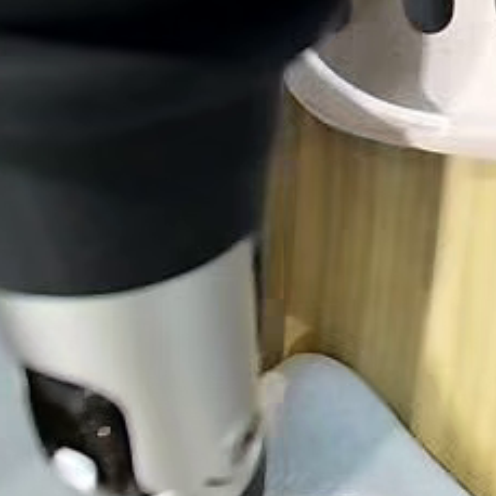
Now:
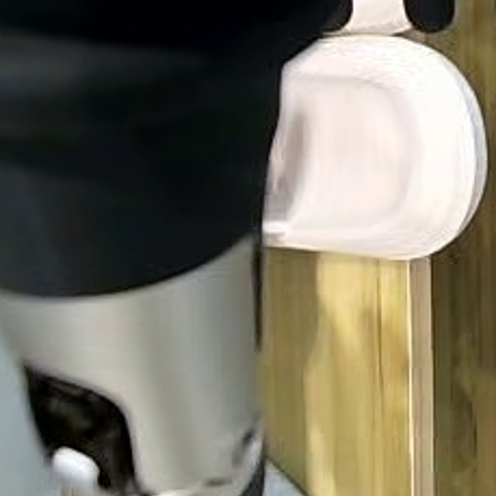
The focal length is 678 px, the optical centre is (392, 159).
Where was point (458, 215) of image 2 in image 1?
out of view
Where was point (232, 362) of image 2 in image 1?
on the gripper
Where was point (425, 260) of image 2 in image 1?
out of view
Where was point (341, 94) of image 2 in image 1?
out of view
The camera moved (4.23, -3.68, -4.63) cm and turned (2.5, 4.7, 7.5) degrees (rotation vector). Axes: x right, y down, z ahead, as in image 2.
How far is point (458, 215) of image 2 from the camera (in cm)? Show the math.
In image 1: out of view, so can't triangulate
Depth by eye ≈ 26.0 cm
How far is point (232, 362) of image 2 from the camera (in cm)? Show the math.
In image 1: it moves with the camera, so can't triangulate
Depth by eye ≈ 6.8 cm
